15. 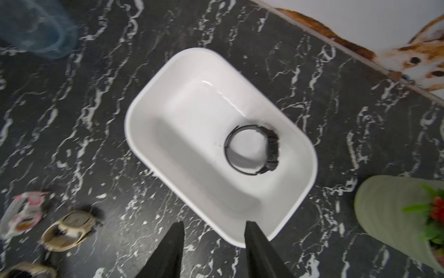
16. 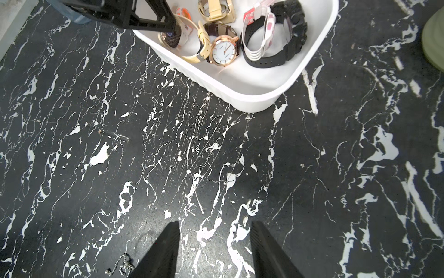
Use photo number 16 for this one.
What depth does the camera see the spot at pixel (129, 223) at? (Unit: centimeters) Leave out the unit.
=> 22.5
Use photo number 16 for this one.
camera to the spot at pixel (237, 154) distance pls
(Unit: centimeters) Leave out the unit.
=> 21.7
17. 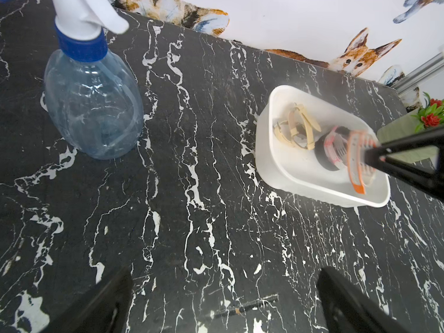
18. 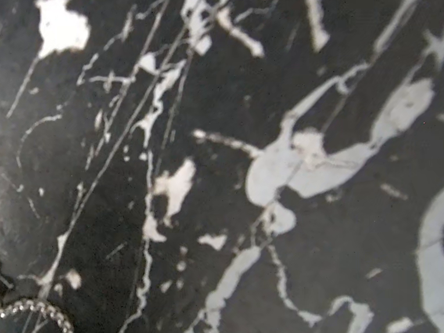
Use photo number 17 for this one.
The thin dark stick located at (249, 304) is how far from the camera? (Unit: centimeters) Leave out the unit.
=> 25.0
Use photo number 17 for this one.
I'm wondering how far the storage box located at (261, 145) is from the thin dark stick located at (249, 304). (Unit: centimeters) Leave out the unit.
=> 20.2
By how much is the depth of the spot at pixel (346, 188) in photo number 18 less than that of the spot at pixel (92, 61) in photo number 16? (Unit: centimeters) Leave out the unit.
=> 20.4
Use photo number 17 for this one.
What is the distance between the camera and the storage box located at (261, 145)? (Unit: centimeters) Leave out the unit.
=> 30.2
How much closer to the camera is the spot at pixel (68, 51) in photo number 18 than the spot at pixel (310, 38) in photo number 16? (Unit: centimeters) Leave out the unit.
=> 12.1
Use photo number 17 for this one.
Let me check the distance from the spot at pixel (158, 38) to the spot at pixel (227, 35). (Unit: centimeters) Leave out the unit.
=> 16.4
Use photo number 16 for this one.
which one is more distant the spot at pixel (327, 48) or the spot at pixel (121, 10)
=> spot at pixel (327, 48)
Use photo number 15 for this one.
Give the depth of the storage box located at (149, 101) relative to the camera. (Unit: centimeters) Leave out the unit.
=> 22.1
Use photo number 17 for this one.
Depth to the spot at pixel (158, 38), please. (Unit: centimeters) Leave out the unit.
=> 34.5
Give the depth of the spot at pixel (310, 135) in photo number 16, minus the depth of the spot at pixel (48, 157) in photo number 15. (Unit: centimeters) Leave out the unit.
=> -4.7
